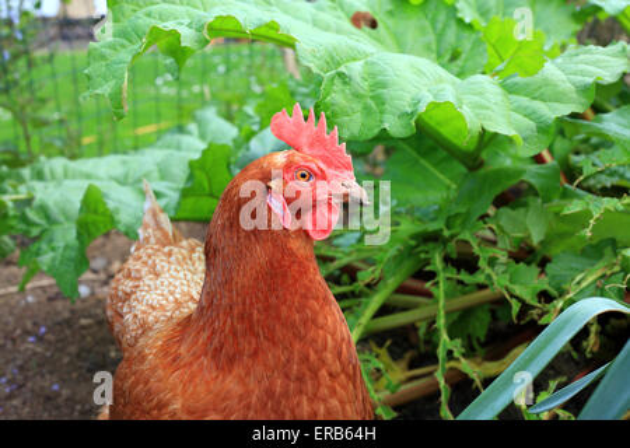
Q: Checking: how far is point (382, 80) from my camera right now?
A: Close to 62.5 cm.
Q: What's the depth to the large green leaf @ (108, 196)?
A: I'd say 77.2 cm.
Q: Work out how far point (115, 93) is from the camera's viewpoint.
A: It's about 59.2 cm away.
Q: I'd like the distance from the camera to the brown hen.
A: The camera is 58.5 cm from the brown hen.
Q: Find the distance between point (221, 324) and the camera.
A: Point (221, 324) sits about 59.2 cm away.
